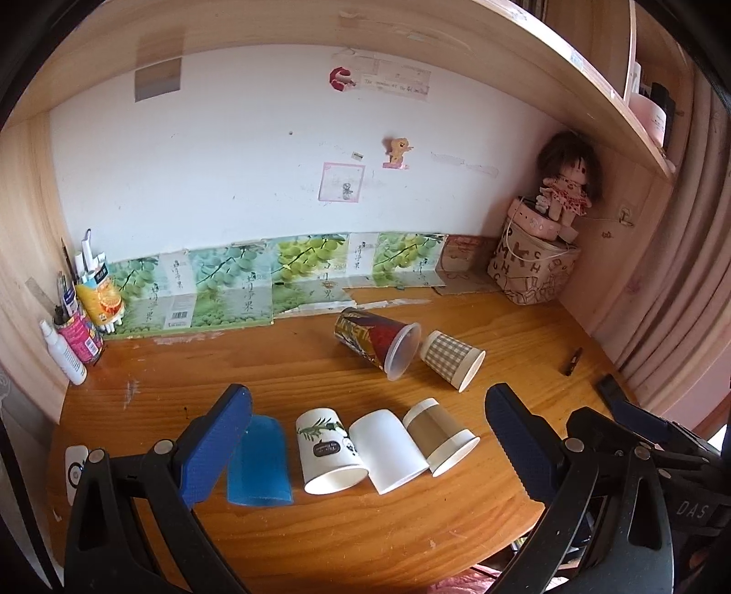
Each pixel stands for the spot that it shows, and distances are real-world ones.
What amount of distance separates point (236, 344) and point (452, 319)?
0.392m

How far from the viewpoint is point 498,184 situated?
524 mm

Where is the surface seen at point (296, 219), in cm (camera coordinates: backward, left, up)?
(-46.2, 12.2, 15.0)

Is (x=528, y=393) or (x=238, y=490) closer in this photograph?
(x=238, y=490)

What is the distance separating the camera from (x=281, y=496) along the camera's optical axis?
22.0 centimetres

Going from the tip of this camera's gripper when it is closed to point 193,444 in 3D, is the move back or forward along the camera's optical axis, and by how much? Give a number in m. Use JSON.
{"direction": "back", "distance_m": 0.064}

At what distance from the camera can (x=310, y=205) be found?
0.453 metres

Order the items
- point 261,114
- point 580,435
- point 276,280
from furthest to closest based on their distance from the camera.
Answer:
point 276,280, point 261,114, point 580,435

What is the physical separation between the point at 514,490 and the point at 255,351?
434 millimetres

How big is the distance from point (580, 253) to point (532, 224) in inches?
7.92

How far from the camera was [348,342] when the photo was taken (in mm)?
415

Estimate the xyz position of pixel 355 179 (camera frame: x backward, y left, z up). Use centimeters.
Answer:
(-44.4, 1.9, 21.5)

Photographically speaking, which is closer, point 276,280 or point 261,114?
point 261,114

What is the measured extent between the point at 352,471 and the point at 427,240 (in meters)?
0.463

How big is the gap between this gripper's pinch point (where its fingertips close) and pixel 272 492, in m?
0.195

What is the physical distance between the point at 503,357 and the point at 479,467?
22.5cm

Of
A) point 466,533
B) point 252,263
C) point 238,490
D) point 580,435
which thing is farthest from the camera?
point 252,263

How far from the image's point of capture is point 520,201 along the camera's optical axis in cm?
53.0

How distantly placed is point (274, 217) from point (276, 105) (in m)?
0.193

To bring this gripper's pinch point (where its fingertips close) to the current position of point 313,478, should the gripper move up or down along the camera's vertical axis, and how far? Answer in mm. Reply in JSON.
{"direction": "down", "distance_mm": 134}

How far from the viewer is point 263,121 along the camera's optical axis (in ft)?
1.085

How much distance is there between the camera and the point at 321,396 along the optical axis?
0.371 meters

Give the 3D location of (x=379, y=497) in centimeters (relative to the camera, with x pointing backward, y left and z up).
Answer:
(-27.4, -1.6, -22.6)

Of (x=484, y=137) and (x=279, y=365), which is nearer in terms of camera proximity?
(x=279, y=365)

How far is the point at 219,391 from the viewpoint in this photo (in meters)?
0.346

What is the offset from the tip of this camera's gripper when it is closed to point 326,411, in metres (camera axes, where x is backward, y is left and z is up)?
(-0.172, 0.045, -0.087)

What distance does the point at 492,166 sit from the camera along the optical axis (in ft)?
1.605
